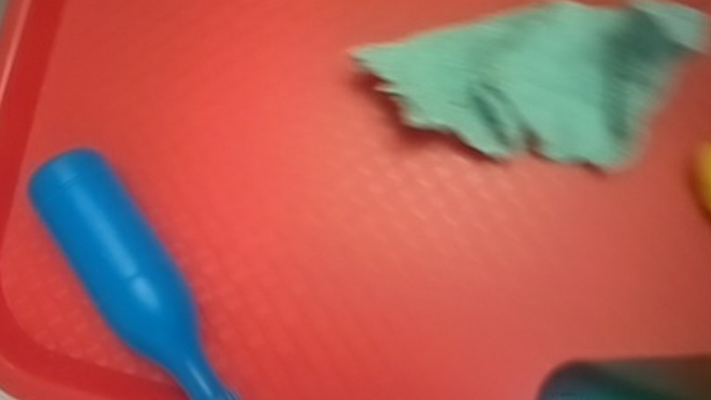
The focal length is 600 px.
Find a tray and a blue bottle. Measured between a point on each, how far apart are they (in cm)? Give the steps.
Tray: pixel (393, 283), depth ≈ 22.5 cm
Blue bottle: pixel (132, 279), depth ≈ 20.8 cm
Difference across the image ≈ 9.3 cm
Depth difference = 22.5 - 20.8 = 1.7 cm
Straight-line distance = √(difference across the image² + depth difference²) = √(9.3² + 1.7²) = 9.5 cm
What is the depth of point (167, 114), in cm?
23.9
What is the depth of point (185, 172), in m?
0.236
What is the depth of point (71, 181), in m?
0.213
